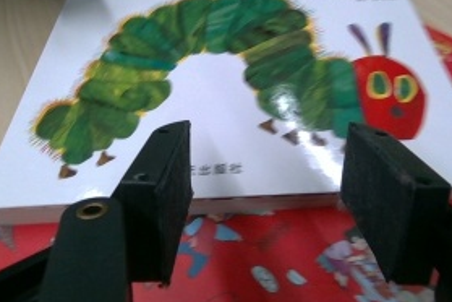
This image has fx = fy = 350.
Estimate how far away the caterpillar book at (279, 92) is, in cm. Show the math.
Actual size ≈ 18.0 cm
Opposite edges: (17, 108), (451, 83)
Size in the image = √((451 − 17)² + (108 − 83)²) = 435 px
Distance = focal length × actual size / size in the image = 350 × 18.0 / 435 = 14.5 cm
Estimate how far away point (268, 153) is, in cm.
12.5
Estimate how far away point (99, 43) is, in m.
0.169
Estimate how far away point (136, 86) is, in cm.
15.0
